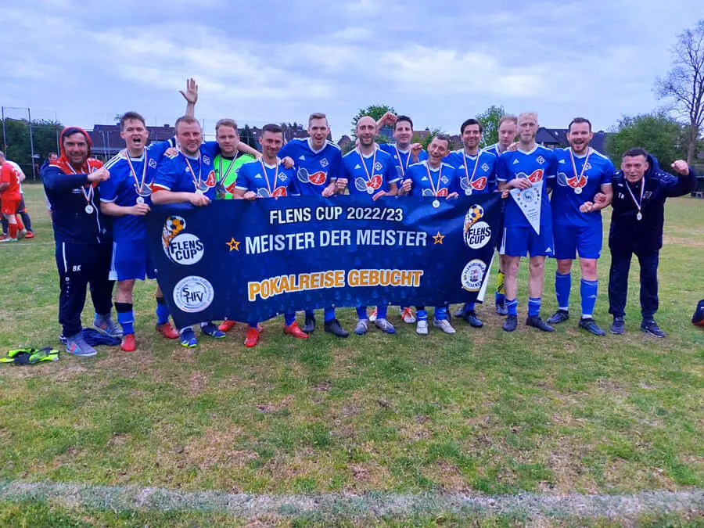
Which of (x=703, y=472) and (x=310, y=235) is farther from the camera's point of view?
(x=310, y=235)

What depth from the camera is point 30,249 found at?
10703mm

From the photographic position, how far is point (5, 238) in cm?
1209

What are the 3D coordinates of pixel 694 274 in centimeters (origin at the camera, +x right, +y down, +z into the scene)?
(665, 20, 866)

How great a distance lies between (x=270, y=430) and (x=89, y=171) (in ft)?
10.7

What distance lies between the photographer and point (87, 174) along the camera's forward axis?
164 inches

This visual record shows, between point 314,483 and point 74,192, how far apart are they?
364 cm

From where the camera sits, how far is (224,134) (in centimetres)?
487

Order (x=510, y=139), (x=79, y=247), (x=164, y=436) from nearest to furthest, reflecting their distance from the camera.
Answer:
(x=164, y=436) → (x=79, y=247) → (x=510, y=139)

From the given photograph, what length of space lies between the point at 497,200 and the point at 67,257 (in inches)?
185

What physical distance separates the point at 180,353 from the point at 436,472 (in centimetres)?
304

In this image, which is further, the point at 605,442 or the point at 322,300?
the point at 322,300

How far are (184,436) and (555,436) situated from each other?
8.72 ft

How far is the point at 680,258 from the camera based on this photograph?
33.8ft

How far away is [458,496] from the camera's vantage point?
8.53 ft

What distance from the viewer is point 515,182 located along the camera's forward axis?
5172 millimetres

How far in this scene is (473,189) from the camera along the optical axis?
5.41 metres

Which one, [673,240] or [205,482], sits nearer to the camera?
[205,482]

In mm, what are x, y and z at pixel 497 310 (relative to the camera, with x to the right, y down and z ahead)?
(2035, 647, 6250)

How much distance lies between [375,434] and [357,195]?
8.64 ft

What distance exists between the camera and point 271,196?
4797mm

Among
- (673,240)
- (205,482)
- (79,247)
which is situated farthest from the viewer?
(673,240)

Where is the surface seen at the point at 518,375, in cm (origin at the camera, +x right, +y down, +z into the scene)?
(157, 105, 421)
